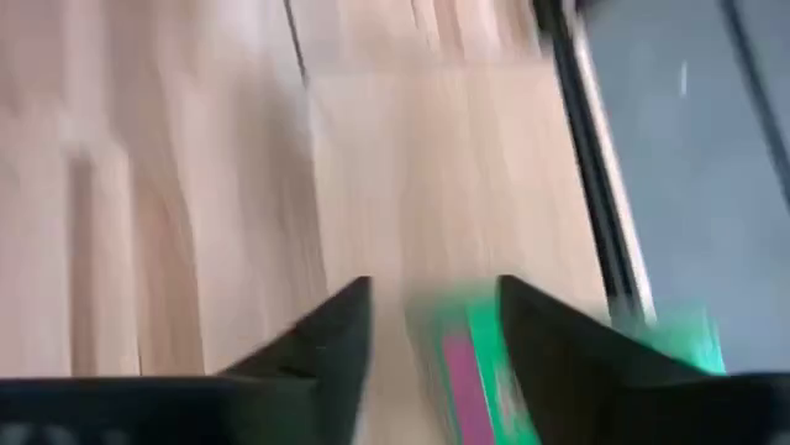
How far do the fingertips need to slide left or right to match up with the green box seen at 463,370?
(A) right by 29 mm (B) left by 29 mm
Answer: A
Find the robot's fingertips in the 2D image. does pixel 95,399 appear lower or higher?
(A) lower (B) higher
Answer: A
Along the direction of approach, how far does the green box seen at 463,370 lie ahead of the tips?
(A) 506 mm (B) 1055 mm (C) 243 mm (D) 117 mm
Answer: D
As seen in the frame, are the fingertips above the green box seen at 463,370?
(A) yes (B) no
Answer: A
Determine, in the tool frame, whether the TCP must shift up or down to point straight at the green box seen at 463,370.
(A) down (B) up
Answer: A
